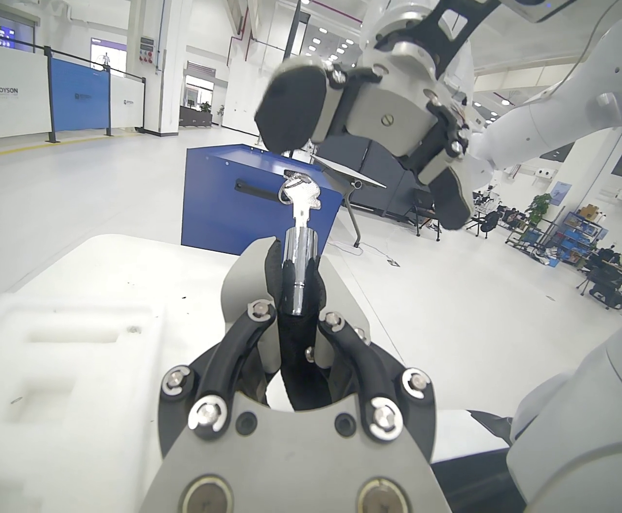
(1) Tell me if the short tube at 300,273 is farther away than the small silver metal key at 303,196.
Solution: no
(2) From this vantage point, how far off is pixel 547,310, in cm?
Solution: 272.7
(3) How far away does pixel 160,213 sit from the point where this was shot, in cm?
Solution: 202.0
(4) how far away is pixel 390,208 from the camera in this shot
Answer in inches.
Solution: 175.4
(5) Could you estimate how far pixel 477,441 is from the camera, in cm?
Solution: 58.8
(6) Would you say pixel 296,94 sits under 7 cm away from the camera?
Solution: no
